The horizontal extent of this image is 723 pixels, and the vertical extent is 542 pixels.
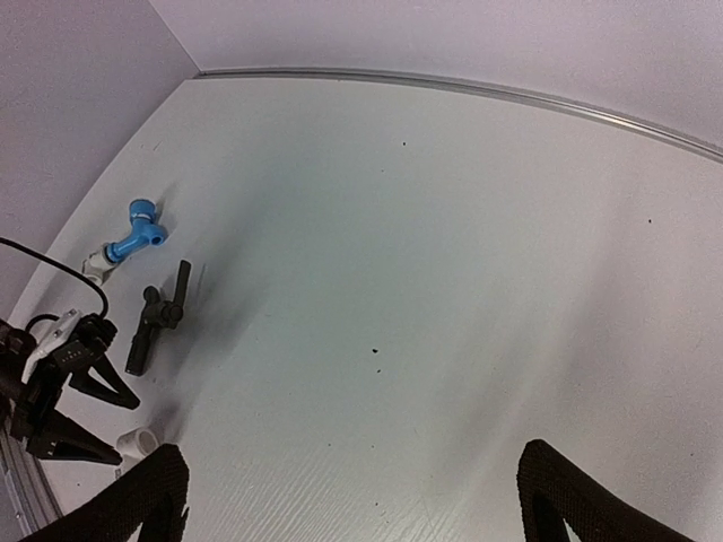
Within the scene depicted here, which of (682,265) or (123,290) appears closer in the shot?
(682,265)

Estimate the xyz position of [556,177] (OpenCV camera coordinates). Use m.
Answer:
(0.190, -0.088, 0.323)

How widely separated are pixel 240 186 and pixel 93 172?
482 mm

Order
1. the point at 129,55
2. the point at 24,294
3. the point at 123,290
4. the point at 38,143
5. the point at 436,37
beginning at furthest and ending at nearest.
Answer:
1. the point at 129,55
2. the point at 24,294
3. the point at 38,143
4. the point at 123,290
5. the point at 436,37

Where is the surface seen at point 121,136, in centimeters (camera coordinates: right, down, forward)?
(-50.8, -29.8, 71.6)

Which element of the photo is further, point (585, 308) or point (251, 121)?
point (251, 121)

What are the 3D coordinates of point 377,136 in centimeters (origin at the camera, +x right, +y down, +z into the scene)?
(2.9, -15.6, 42.9)

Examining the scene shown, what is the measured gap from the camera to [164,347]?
390 mm

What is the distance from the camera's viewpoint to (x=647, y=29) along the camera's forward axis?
0.25 meters

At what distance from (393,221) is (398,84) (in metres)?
0.23

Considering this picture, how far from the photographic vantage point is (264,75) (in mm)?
625

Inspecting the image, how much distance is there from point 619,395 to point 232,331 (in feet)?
1.12

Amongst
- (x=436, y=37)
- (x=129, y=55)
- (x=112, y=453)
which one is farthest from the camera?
(x=129, y=55)

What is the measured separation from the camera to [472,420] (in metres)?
0.25

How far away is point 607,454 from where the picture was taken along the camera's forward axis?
0.21 m

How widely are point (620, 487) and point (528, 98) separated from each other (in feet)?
1.30

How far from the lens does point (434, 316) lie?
0.30 m

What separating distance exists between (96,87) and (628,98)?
913 millimetres

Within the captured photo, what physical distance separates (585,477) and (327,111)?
504 millimetres

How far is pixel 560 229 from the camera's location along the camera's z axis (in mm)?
298

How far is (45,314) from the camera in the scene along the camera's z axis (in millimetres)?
524

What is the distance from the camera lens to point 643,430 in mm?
203

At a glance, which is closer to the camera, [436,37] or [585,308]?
[585,308]
